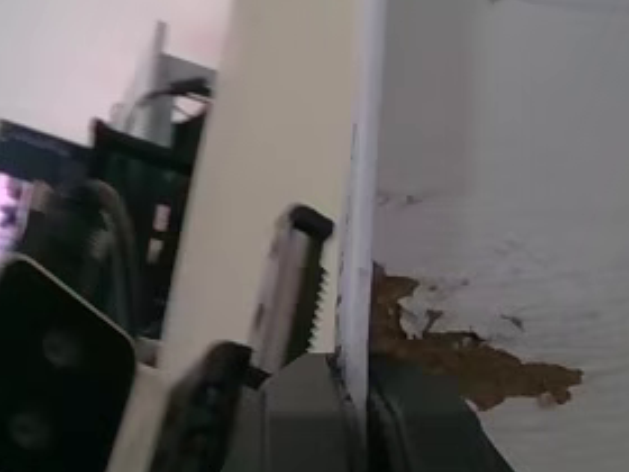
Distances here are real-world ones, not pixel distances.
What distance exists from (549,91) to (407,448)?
67 mm

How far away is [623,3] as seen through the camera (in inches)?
5.00

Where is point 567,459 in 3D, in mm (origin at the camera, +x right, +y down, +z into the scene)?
(32, 28, 111)

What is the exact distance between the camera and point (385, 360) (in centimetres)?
8.6

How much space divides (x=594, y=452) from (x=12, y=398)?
0.101 metres

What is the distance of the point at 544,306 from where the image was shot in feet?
0.375

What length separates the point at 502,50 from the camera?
0.400ft

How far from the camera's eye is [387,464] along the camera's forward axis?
7.1 centimetres

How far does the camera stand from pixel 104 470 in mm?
173

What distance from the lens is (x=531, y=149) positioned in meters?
0.120

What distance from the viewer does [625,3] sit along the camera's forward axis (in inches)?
5.01

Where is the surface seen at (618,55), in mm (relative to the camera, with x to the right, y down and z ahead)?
(41, -24, 125)

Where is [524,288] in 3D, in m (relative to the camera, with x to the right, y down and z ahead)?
(0.027, 0.007, 0.114)

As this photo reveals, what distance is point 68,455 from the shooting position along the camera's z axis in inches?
6.54
